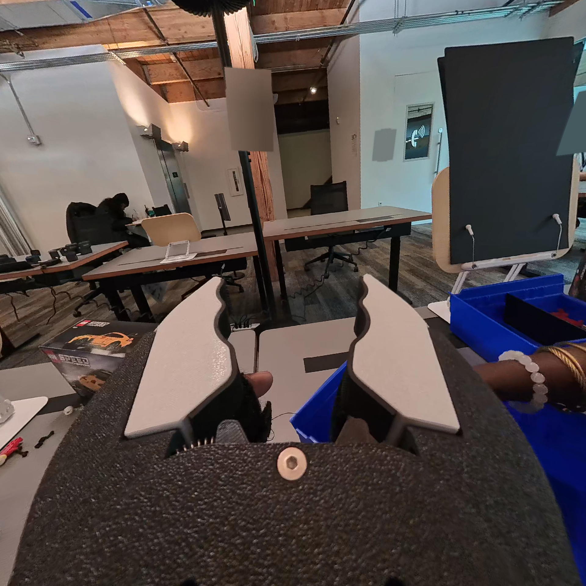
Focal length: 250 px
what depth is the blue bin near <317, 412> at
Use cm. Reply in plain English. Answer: Maybe 35 cm.
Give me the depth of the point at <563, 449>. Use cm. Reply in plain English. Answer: About 29 cm from the camera.
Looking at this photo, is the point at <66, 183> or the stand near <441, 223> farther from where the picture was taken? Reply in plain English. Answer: Probably the point at <66, 183>.
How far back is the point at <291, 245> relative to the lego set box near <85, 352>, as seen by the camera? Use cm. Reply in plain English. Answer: About 134 cm further away.
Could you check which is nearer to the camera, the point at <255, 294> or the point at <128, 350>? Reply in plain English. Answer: The point at <128, 350>, it seems.
